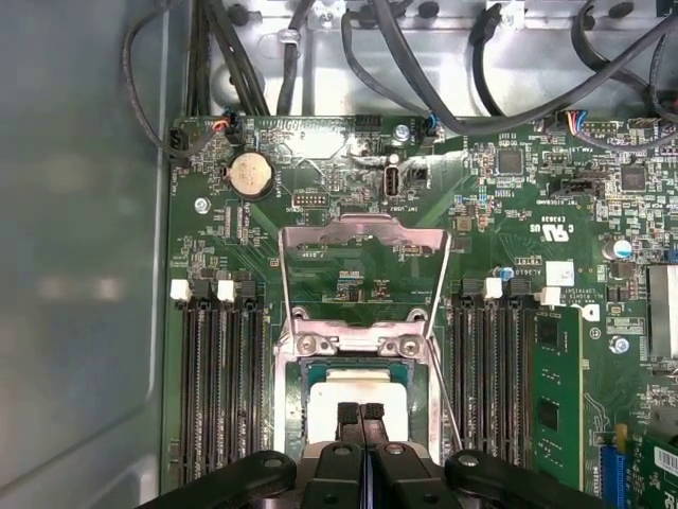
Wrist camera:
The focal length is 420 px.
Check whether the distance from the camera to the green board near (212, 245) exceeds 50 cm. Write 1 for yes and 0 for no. 0
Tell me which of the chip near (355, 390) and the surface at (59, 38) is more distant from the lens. The chip near (355, 390)
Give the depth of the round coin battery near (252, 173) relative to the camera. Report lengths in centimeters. Roughly 19.5 cm
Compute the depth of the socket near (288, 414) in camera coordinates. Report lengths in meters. Roughly 0.191 m
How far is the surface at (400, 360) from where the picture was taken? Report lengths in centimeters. Roughly 18.9 cm
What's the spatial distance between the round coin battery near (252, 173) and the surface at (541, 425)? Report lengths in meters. Roughly 0.169 m
